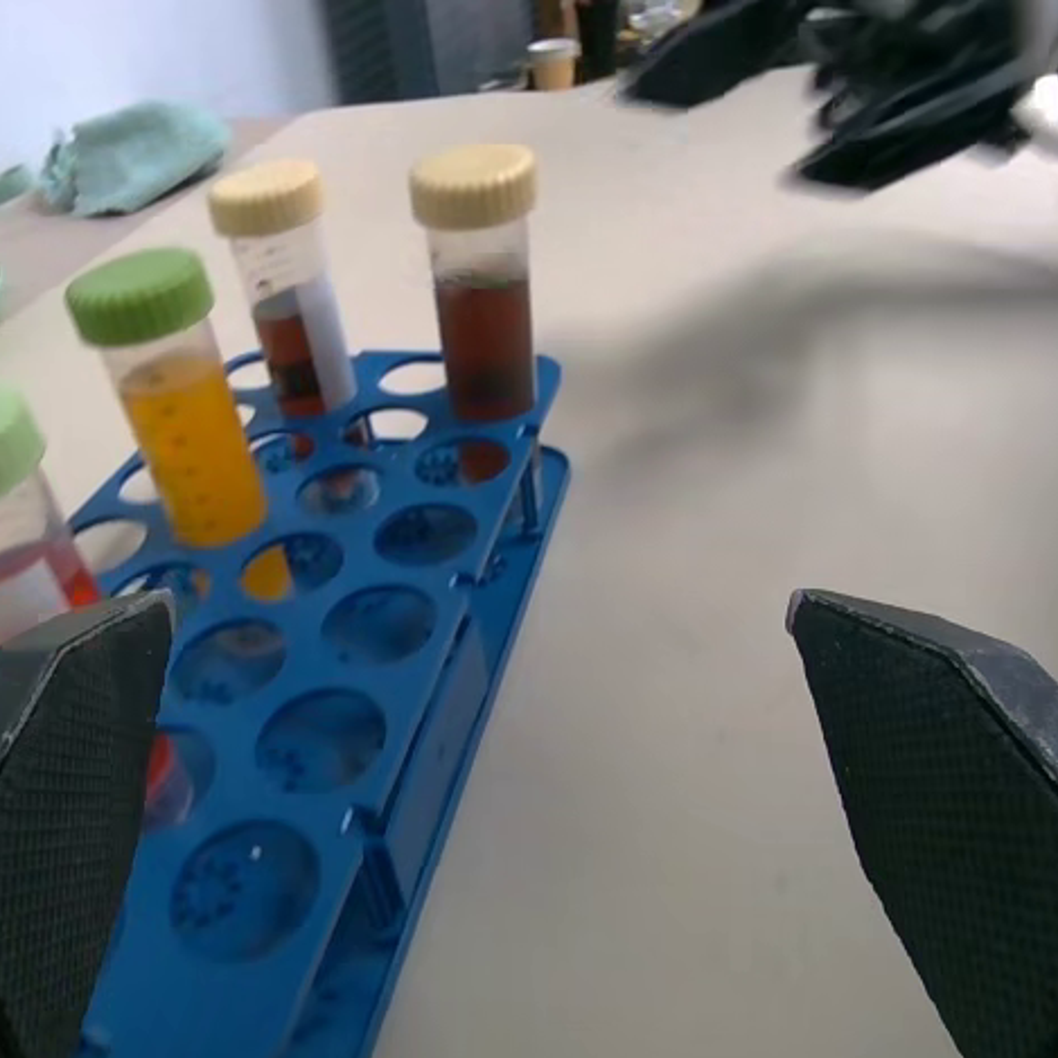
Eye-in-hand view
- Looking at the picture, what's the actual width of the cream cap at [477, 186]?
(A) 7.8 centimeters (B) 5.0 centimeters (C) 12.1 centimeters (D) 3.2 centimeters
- D
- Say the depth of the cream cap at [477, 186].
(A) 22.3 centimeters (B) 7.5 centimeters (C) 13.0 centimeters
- A
